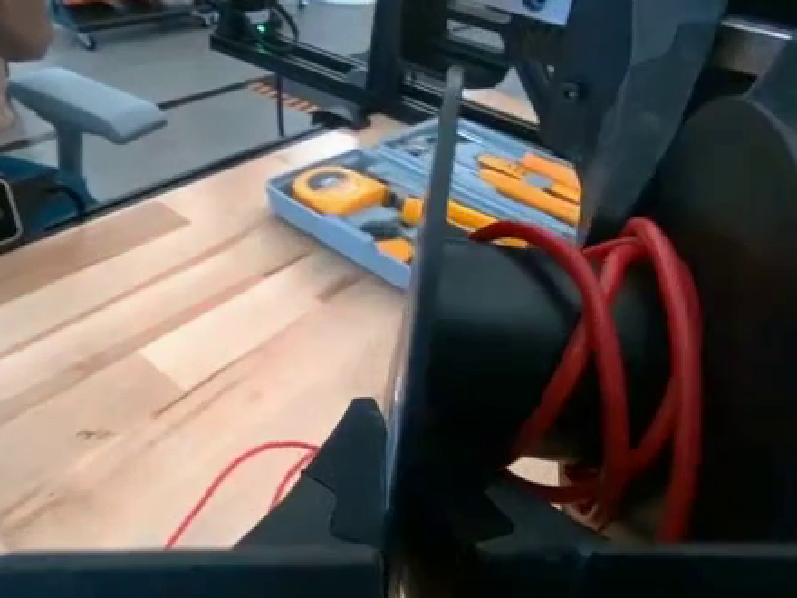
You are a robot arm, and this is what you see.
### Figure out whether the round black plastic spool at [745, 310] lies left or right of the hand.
right

